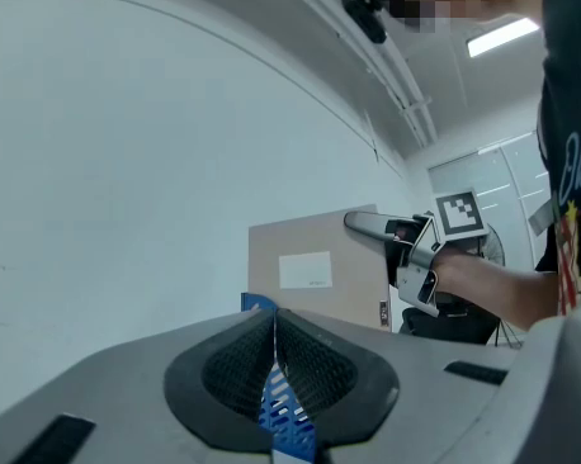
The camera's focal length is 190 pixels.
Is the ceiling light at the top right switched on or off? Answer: The ceiling light is switched on.
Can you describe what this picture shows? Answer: A gripper's-eye view shows dark gripper fingers around a blue perforated object, with a brown cardboard box and a person's arm wearing a hand-held device in front of a white wall.
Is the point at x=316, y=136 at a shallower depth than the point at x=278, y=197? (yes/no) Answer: No.
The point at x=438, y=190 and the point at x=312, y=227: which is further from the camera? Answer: The point at x=438, y=190.
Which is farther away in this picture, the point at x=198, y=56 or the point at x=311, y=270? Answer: The point at x=198, y=56.
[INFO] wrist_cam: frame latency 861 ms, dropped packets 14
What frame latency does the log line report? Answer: 861 ms
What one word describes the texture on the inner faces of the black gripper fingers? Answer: Bumpy
